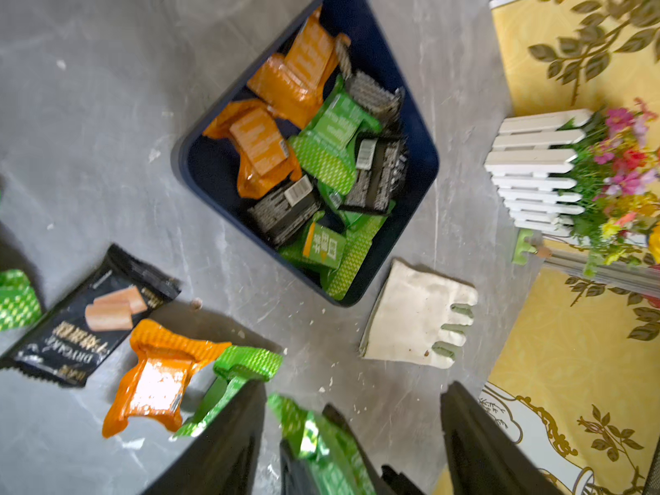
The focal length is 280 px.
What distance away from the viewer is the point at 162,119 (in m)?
0.20

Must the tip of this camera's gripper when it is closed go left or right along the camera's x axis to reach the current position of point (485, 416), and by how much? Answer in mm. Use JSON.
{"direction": "right", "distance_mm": 35}

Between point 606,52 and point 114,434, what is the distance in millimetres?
678

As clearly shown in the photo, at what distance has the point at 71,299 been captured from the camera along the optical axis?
0.618ft

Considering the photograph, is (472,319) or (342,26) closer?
(342,26)

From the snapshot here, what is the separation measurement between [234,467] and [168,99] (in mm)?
215

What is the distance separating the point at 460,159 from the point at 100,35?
40.8cm

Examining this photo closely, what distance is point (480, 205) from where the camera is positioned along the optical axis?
460mm

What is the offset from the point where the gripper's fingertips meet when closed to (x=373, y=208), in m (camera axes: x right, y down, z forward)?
(0.034, -0.082, 0.156)

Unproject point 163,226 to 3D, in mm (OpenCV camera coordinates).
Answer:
(-124, -15, 216)

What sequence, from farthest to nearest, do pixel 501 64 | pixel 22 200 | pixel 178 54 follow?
pixel 501 64
pixel 178 54
pixel 22 200

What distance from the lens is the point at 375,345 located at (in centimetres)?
37.2

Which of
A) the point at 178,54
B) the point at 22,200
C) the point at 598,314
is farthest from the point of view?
the point at 598,314

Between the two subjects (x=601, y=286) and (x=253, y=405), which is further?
(x=601, y=286)

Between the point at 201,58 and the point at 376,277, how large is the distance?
0.27 m

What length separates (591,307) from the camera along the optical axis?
624 mm

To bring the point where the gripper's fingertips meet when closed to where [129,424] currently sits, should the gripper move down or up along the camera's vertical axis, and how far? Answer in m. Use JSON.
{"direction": "down", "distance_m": 0.084}

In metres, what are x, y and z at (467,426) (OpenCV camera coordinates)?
(0.036, 0.044, 0.071)

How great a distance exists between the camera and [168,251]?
222mm

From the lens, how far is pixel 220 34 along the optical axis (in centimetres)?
20.9

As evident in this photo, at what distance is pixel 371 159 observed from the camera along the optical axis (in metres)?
0.25

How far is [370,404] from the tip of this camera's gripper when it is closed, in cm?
34.7

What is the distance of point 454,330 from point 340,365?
238 millimetres

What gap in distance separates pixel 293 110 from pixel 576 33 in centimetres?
43.3

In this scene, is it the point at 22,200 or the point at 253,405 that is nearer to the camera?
the point at 253,405

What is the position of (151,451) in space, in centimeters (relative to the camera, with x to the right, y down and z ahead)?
(-14.9, 16.1, 24.8)

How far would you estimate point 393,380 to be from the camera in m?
0.42
